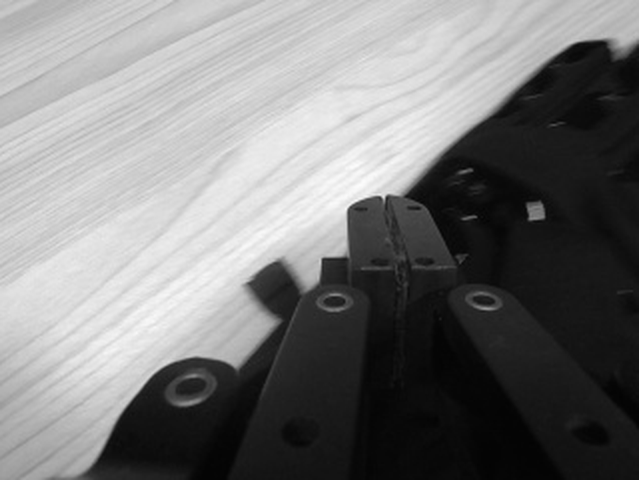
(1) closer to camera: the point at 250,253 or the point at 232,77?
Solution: The point at 250,253, by the look of it.
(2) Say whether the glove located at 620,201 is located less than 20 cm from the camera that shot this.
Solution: Yes.
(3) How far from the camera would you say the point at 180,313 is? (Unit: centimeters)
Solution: Estimated at 13.8 cm.
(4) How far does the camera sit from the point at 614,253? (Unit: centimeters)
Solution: It's 12.7 cm away.
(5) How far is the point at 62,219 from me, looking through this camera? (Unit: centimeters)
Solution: About 14.9 cm from the camera.
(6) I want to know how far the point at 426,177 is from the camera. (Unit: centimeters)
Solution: The camera is 14.5 cm from the point at 426,177.
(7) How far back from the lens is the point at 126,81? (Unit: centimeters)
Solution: 16.7 cm.
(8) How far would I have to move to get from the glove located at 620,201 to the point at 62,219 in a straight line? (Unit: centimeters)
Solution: The distance is about 18.3 cm.
